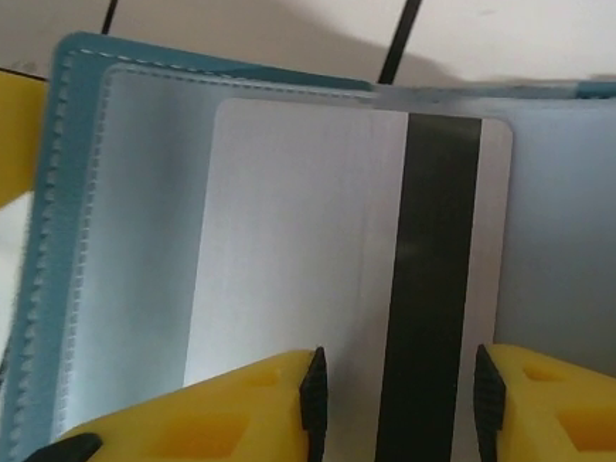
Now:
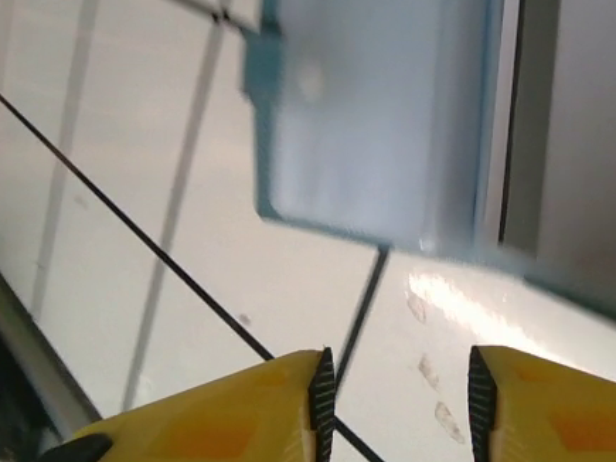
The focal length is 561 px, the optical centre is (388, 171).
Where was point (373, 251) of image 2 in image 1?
hidden
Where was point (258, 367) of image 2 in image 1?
on the gripper
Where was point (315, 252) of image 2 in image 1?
hidden
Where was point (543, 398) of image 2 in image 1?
on the gripper
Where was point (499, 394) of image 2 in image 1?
on the gripper
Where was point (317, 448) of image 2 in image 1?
on the gripper
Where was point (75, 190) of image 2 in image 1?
out of view
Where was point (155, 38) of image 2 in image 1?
out of view
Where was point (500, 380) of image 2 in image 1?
on the gripper
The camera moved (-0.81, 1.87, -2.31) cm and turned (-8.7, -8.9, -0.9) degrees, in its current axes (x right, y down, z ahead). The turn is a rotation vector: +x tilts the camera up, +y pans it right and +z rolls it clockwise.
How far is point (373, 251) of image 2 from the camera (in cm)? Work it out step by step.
Match in image 1: hidden, so can't triangulate
Depth ≈ 16.1 cm
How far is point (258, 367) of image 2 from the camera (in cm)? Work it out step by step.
Match in image 1: it moves with the camera, so can't triangulate
Depth ≈ 8.2 cm
